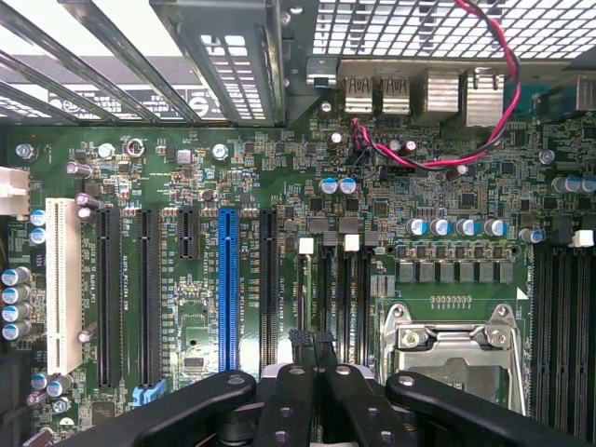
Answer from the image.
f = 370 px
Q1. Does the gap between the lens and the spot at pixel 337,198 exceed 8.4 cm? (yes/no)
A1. Yes.

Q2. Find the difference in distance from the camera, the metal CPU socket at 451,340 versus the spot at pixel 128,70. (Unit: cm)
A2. 6.7 cm.

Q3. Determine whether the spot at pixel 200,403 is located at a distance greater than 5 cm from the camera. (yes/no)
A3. Yes.

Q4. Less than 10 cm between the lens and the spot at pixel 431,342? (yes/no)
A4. No.

